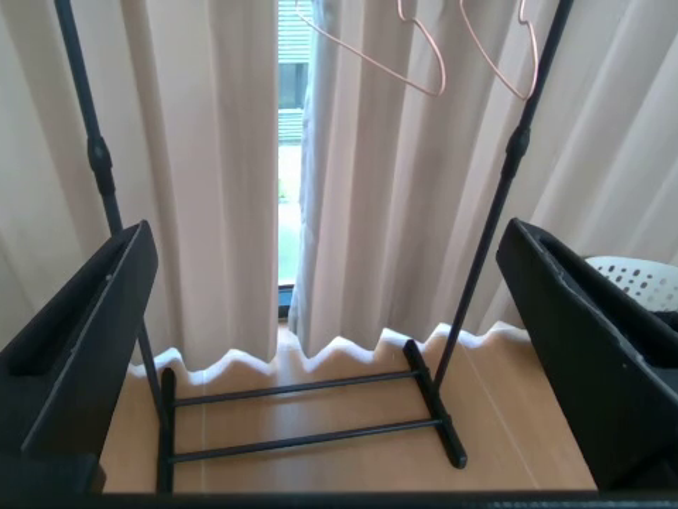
distance camera to pixel (367, 317) - 1.368m.
distance camera to pixel (291, 36) - 0.861m.
distance camera to pixel (428, 174) - 1.142m.
distance camera to pixel (596, 95) - 1.065m.
distance camera to pixel (198, 399) - 1.285m.
distance camera to pixel (20, 194) - 0.923m.
